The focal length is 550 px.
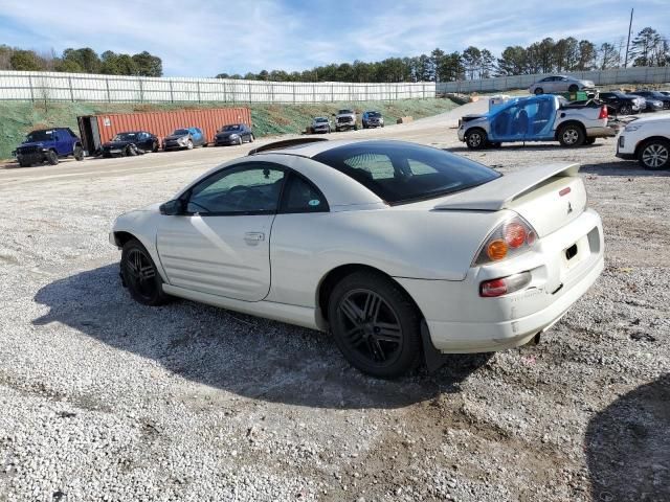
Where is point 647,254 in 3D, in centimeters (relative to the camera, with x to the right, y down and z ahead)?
(328, 4, 576)

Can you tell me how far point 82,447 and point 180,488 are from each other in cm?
72

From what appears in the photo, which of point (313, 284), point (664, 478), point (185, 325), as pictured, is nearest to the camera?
point (664, 478)

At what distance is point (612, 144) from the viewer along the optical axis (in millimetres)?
17703

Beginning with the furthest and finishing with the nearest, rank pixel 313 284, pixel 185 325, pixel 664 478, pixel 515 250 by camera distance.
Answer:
pixel 185 325 > pixel 313 284 > pixel 515 250 > pixel 664 478

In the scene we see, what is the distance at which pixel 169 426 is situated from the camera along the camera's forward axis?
3.10 metres

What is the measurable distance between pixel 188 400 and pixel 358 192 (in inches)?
65.6

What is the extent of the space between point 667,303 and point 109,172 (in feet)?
64.2

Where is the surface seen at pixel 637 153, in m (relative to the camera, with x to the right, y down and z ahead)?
(6.22, -2.01, 11.30)

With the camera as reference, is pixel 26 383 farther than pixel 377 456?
Yes

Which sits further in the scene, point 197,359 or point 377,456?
point 197,359

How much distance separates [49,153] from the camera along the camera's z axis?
26734 mm

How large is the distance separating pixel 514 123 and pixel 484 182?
15.5 m

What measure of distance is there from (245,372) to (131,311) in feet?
5.90

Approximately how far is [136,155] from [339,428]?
3151cm

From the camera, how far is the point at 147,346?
418 centimetres

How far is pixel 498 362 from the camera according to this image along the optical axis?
11.8 feet

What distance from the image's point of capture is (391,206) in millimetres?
3371

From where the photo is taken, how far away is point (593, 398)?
309cm

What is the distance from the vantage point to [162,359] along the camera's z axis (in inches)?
156

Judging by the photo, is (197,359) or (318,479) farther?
(197,359)

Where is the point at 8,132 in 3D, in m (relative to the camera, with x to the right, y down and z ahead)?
(-21.30, -7.76, 35.84)

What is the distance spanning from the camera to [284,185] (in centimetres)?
387
